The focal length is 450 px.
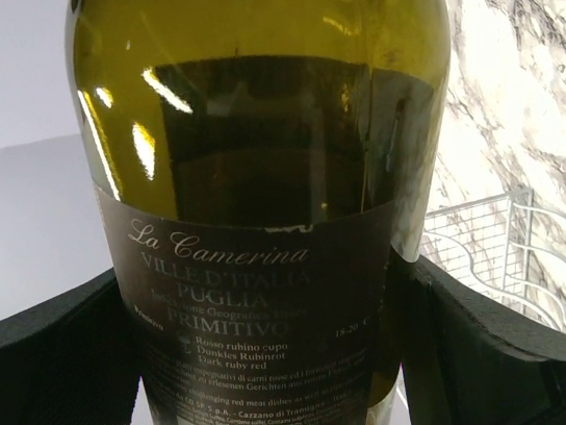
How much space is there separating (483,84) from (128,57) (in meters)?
0.463

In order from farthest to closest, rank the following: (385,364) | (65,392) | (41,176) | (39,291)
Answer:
(41,176), (39,291), (385,364), (65,392)

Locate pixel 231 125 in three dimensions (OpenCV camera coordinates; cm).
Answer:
(-0.8, -1.3, 6.8)

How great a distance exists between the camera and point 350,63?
0.069 metres

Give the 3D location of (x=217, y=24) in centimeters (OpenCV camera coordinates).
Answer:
(-0.9, -2.7, 6.5)

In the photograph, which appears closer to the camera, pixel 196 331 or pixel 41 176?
pixel 196 331

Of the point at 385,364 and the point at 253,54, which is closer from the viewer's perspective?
the point at 253,54

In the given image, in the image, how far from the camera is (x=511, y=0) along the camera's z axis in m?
0.385

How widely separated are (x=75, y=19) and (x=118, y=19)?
12 mm

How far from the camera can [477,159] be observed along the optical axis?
500 millimetres

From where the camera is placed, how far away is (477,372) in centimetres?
7.7

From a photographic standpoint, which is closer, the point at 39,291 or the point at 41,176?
the point at 39,291

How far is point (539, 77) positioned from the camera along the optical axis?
0.373 m

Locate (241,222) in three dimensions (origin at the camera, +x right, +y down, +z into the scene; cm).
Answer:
(-0.7, 0.2, 7.3)

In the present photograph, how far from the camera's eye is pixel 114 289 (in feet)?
0.358

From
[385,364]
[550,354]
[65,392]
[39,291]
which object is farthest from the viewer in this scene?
[39,291]

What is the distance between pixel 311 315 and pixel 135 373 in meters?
0.062

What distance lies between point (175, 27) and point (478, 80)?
466 mm

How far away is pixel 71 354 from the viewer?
8.7 centimetres

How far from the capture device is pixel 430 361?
10.4 centimetres

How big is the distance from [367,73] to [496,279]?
1.685ft

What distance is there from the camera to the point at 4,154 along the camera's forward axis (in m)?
0.800
